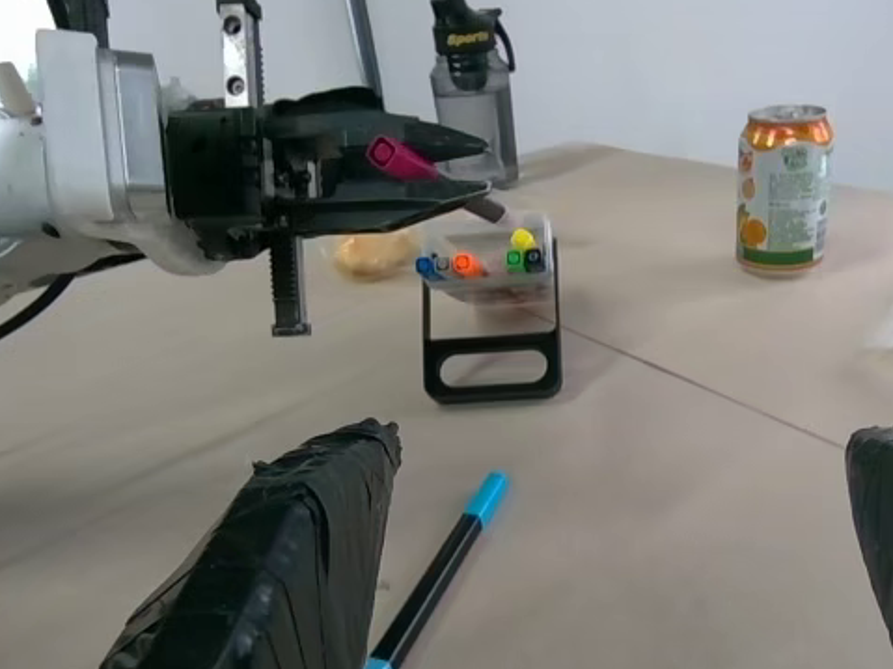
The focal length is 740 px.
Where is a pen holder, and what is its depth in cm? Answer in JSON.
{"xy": [485, 265], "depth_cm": 40.3}
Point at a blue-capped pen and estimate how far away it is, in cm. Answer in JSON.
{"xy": [390, 653], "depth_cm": 25.7}
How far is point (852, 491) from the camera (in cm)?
10.1
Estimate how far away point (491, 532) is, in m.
0.319
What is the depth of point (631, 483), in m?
0.337
